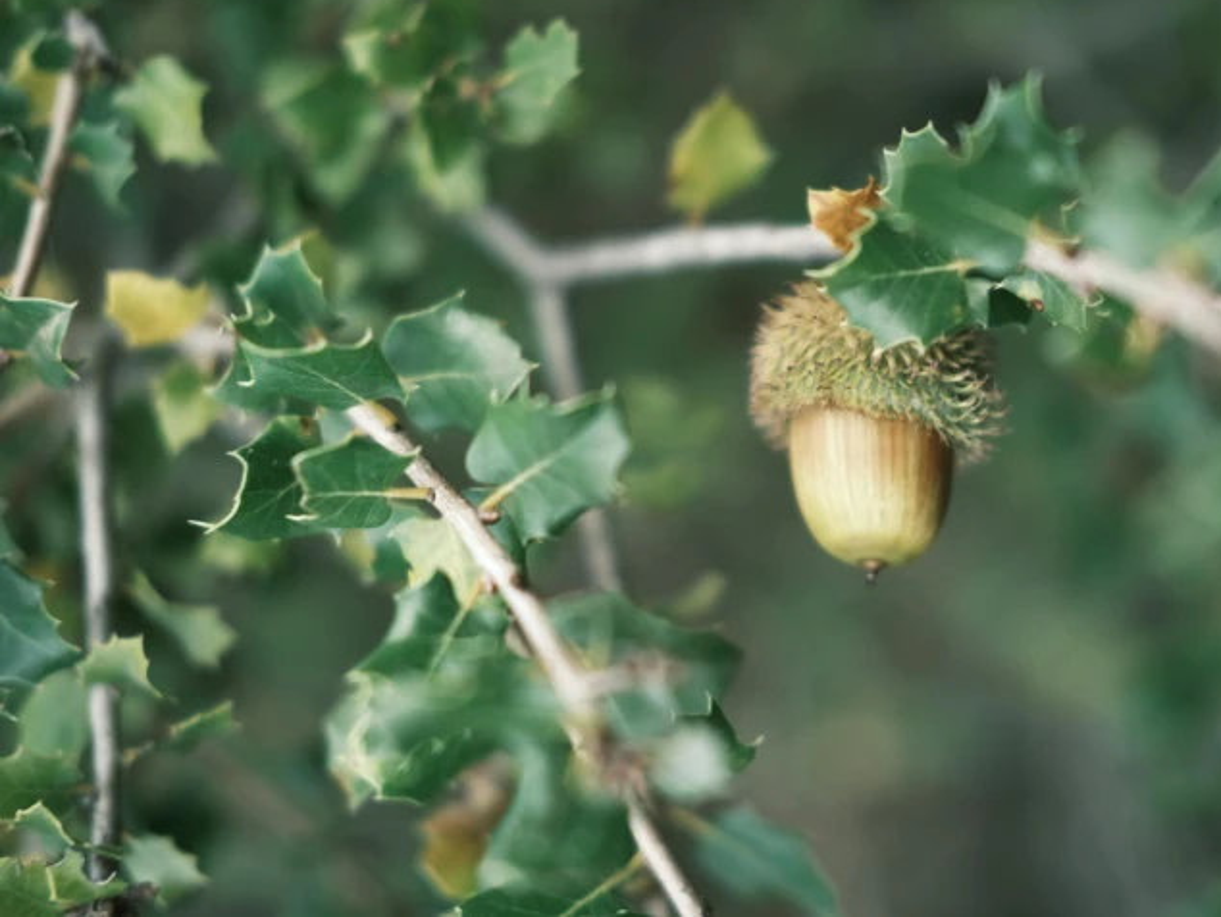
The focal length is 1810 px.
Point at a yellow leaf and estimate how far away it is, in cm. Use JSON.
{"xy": [715, 157], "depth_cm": 23.2}
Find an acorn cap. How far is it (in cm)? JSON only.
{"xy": [869, 376], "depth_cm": 19.6}
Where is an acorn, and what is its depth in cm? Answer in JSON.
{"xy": [869, 424], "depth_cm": 19.6}
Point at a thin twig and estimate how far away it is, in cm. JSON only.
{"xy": [99, 602], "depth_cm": 21.2}
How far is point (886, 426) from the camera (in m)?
0.20
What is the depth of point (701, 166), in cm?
23.2
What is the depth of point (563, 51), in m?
0.22
